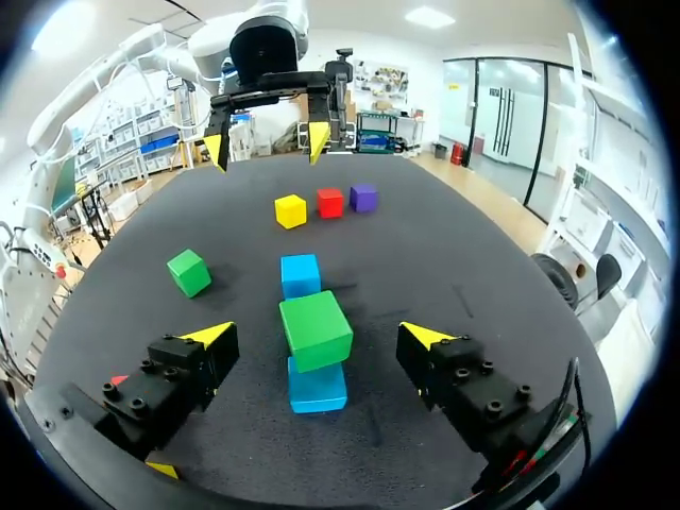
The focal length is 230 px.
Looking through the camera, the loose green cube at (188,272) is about 17.7cm away.
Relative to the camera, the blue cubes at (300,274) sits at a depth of 17.5cm.
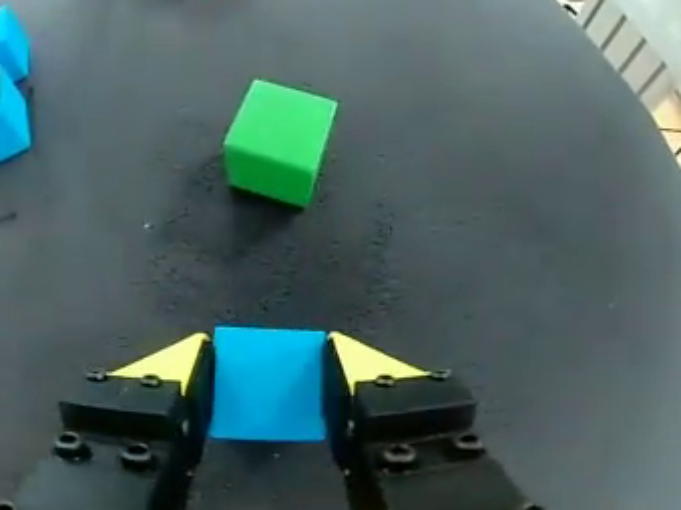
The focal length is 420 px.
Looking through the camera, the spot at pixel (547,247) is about 16.8cm away.
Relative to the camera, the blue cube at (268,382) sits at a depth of 10.7cm.
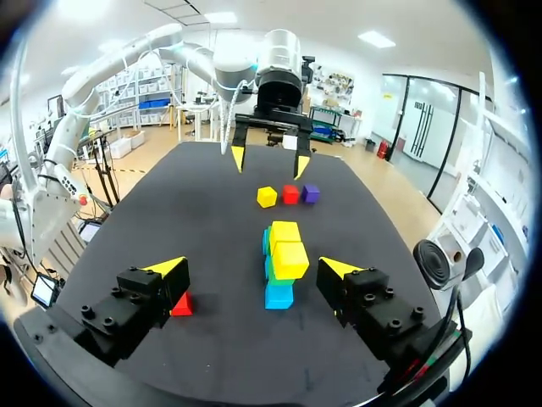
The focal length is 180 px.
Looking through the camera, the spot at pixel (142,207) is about 32.5cm away.
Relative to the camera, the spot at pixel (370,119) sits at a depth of 369.5cm.
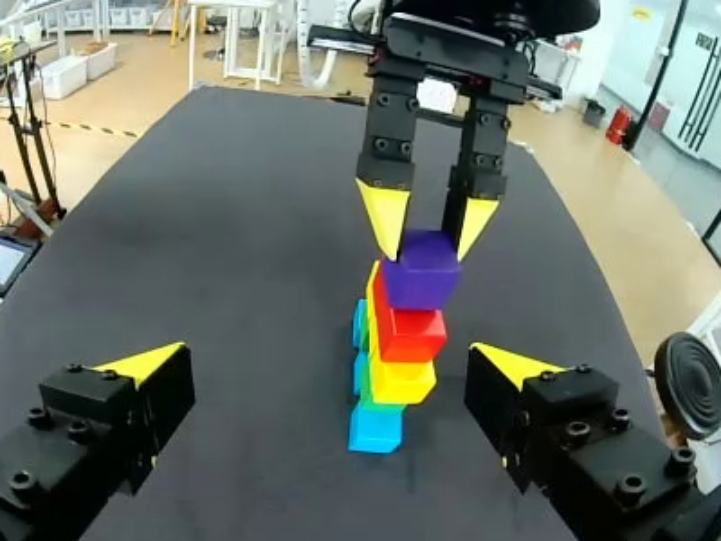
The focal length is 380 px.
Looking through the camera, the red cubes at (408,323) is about 19.8cm away.
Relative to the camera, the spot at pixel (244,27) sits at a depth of 324.5cm.
